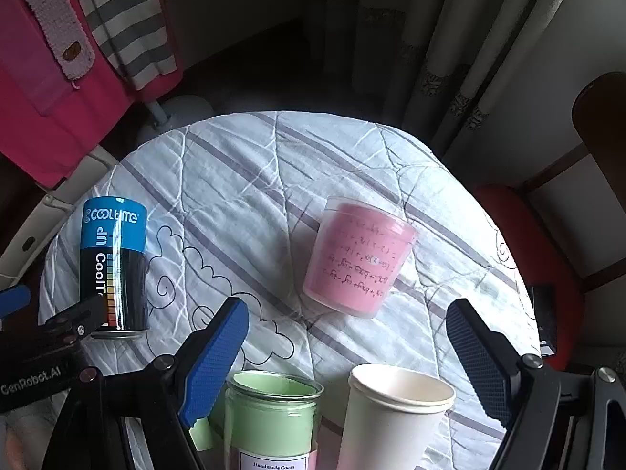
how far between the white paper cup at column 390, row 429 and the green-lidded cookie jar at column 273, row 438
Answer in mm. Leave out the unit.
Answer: 70
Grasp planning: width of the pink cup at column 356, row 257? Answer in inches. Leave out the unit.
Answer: 2.3
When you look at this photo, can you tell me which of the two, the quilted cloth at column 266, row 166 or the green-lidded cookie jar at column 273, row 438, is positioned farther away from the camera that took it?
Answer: quilted cloth
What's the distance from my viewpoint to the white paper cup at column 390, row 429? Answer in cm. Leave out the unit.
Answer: 14.2
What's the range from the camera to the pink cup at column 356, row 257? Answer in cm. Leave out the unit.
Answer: 18.0
